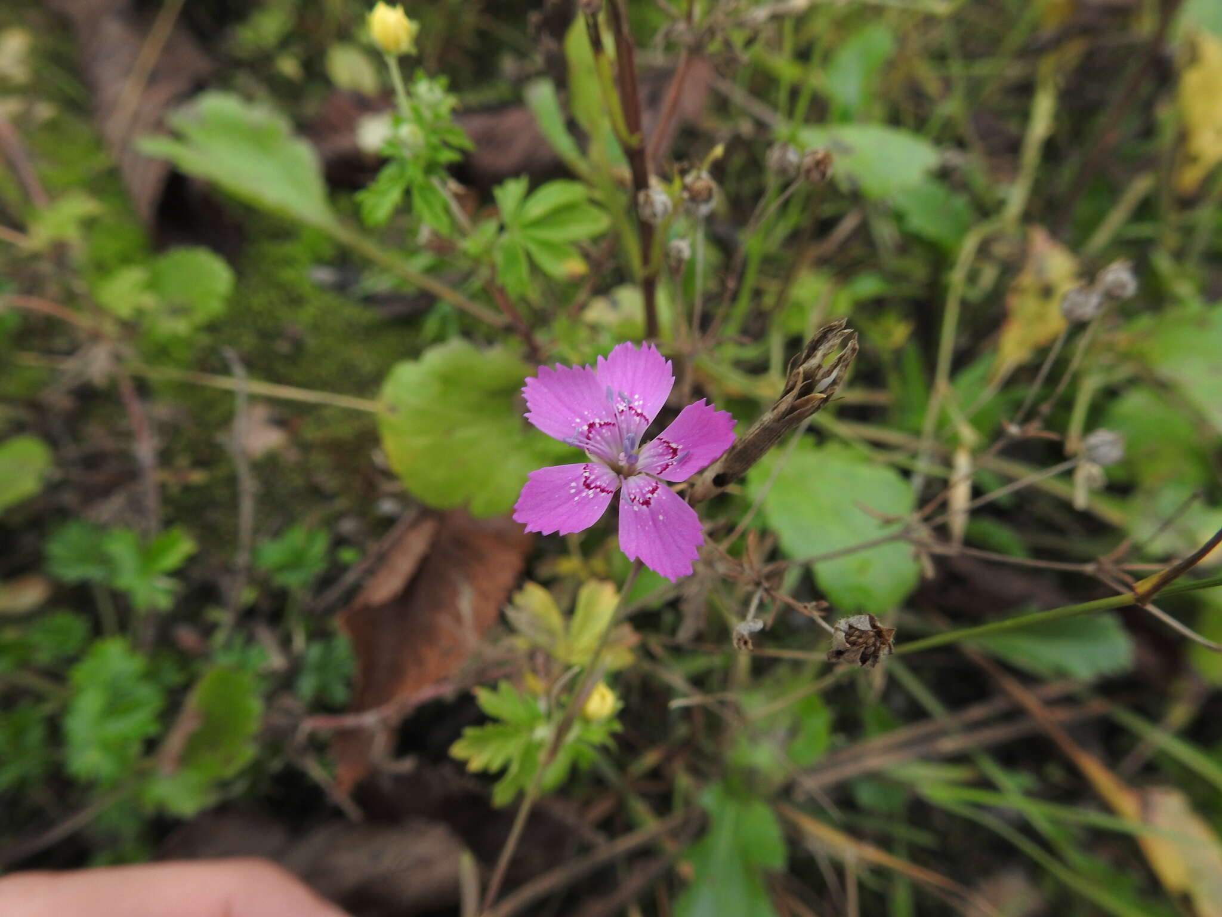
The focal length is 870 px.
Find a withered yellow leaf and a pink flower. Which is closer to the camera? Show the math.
Withered yellow leaf: pixel (1035, 299), depth: about 10.8 cm
Pink flower: pixel (621, 456), depth: about 6.5 cm
Compare the depths: 6.5 < 10.8
Answer: pink flower
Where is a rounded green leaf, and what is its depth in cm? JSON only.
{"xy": [463, 428], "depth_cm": 9.5}
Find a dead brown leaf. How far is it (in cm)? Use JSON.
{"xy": [423, 615], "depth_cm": 9.8}
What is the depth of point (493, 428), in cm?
9.7
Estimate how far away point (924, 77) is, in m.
0.134
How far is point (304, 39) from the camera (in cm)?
13.1
